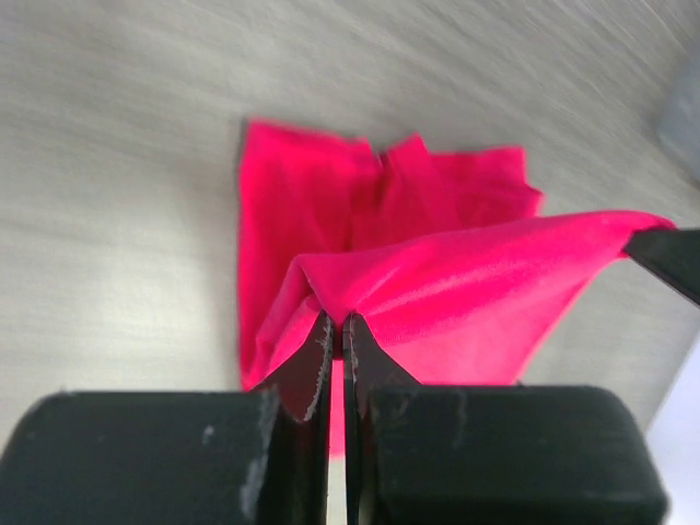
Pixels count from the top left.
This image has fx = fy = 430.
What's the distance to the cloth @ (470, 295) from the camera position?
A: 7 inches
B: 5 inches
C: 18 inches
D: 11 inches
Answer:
A
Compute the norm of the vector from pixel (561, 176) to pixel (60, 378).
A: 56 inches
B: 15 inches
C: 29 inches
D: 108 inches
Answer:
B
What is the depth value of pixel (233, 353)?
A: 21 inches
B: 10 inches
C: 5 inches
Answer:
B
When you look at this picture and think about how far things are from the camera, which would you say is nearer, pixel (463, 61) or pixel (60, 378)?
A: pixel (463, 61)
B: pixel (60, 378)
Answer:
B
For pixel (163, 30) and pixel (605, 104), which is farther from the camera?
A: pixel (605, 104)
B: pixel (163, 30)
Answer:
A
